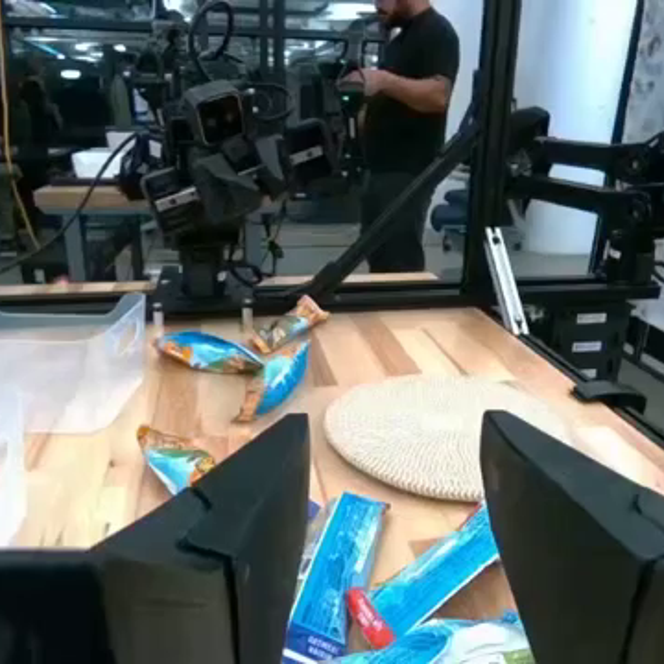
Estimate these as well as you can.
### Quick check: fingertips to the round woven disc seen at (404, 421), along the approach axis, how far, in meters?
0.345 meters.

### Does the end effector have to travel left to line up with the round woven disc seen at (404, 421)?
No.

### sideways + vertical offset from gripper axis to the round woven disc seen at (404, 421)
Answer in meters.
Right 0.037 meters, then down 0.178 meters.

